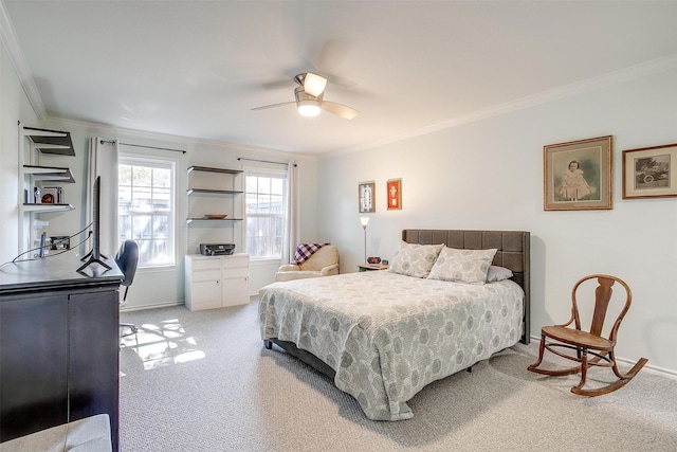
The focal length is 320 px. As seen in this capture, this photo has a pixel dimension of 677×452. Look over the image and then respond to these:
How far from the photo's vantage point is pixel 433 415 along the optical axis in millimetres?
2123

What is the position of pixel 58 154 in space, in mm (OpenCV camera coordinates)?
(-3407, -876, 3953)

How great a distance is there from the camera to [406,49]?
2.40 metres

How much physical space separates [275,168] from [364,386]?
14.6 feet

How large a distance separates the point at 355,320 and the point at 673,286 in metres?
2.58

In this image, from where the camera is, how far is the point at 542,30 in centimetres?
218

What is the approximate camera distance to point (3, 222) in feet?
7.34

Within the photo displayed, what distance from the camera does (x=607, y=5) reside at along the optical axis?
195 cm

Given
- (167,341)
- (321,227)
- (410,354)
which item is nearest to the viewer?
(410,354)

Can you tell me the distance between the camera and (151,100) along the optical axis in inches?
134

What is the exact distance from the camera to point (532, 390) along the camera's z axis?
2434mm

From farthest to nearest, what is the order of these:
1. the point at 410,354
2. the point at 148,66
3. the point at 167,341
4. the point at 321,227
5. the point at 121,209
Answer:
the point at 321,227 → the point at 121,209 → the point at 167,341 → the point at 148,66 → the point at 410,354

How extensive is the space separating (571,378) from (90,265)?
3.50 m

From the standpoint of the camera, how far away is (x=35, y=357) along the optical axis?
4.12 ft

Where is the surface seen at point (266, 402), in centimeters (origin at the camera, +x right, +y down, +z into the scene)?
(-51, 124, 228)

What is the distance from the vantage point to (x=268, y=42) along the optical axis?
232 centimetres

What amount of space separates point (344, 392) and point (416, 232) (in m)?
2.56

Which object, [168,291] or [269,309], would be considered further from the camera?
[168,291]

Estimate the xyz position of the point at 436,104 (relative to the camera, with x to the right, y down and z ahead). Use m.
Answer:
(1.06, -1.32, 3.53)

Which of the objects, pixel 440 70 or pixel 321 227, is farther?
pixel 321 227

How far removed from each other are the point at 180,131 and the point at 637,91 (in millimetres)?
5121

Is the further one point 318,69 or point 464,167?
point 464,167

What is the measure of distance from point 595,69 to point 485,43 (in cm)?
119
